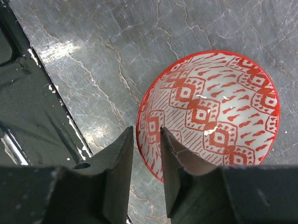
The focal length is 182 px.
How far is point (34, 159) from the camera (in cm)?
18.6
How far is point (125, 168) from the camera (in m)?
0.09
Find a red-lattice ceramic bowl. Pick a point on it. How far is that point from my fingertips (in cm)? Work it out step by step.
Where the fingertips would meet: pixel (146, 133), depth ≈ 14.9 cm
Red-lattice ceramic bowl: pixel (214, 117), depth ≈ 18.8 cm
Ahead = object depth - fingertip depth = 18.8 - 14.9 = 3.9 cm
Right of the fingertips ≈ 7.0 cm
Down from the fingertips ≈ -1.2 cm
Total distance = √(ahead² + right² + down²) = √(3.9² + 7.0² + (-1.2)²) = 8.1 cm
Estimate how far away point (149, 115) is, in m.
0.17
